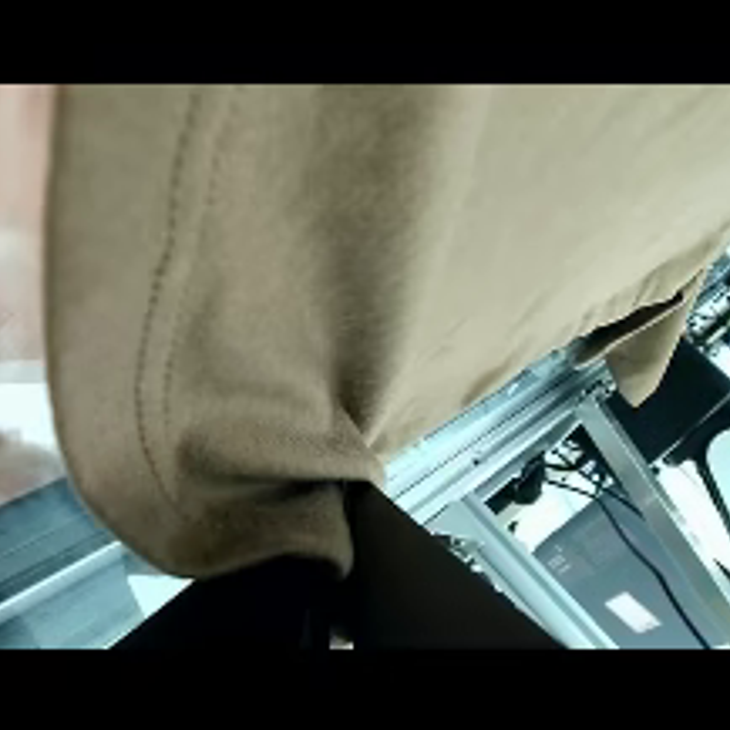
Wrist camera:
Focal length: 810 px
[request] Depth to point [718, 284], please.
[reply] 836 millimeters.
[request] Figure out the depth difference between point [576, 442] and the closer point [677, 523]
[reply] 207 millimeters.
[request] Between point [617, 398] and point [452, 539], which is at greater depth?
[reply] Point [617, 398].
